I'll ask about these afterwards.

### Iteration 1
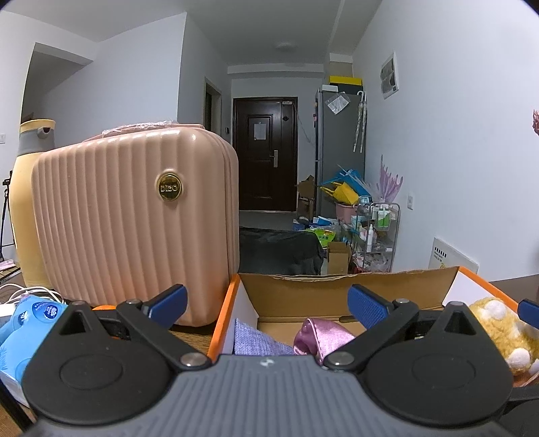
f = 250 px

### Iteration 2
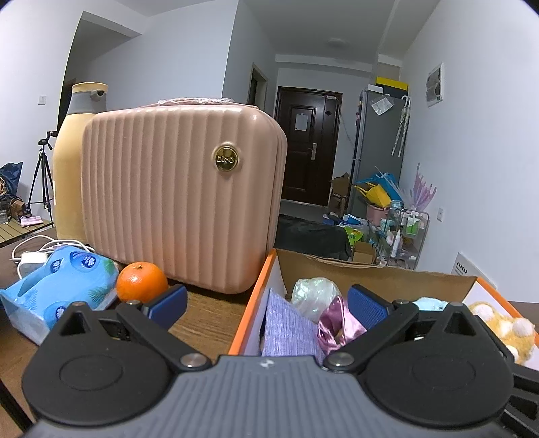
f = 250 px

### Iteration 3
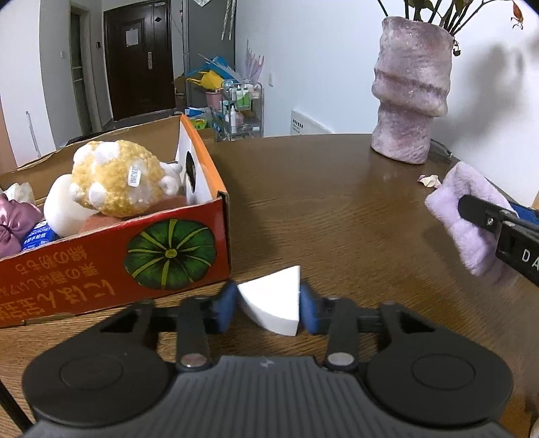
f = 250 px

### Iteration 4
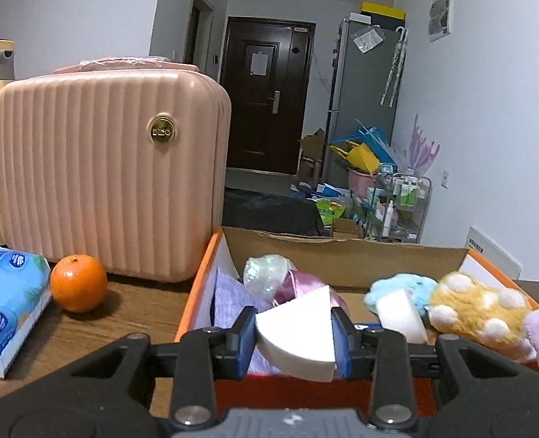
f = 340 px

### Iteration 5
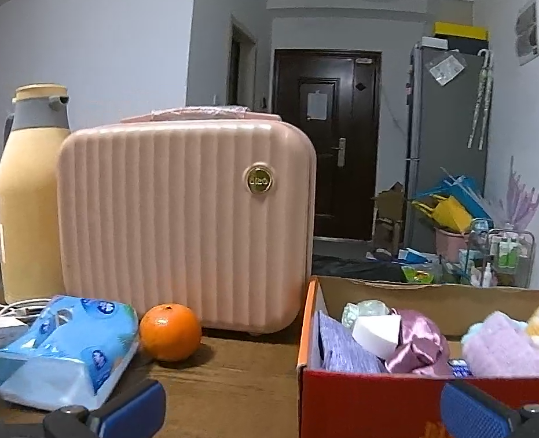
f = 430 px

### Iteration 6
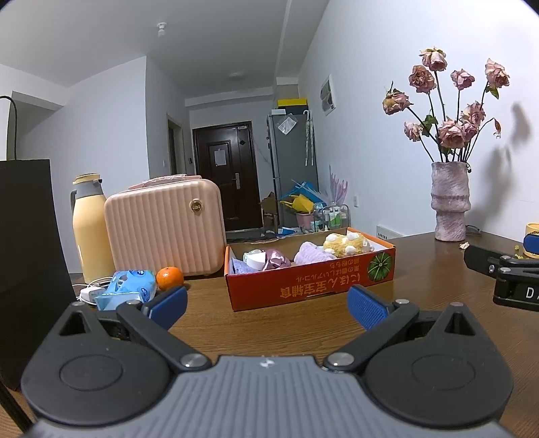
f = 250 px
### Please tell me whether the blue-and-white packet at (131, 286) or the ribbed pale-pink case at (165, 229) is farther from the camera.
The ribbed pale-pink case.

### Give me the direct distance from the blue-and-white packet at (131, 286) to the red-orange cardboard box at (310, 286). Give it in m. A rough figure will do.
0.3 m.

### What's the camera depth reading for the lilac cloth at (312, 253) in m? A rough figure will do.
0.5 m.

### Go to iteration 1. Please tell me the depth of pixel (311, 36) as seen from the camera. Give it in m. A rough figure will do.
2.6 m.

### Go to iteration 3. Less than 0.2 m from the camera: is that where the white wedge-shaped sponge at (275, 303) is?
Yes.

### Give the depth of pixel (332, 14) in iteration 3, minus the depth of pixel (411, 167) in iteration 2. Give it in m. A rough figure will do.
-1.4 m.

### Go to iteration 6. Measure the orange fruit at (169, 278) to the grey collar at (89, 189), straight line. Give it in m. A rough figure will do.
0.4 m.

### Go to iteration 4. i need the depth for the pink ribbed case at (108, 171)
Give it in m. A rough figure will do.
0.3 m.

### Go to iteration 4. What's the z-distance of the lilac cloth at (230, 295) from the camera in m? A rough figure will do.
0.3 m.

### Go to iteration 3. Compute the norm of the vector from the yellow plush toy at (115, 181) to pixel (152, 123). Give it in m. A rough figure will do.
0.2 m.

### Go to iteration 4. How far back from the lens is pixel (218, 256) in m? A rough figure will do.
0.3 m.

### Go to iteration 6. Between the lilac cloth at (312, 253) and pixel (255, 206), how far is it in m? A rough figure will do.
4.4 m.

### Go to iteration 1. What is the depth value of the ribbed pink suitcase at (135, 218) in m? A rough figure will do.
0.2 m.

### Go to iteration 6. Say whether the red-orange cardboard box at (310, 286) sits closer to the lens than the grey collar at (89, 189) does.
Yes.

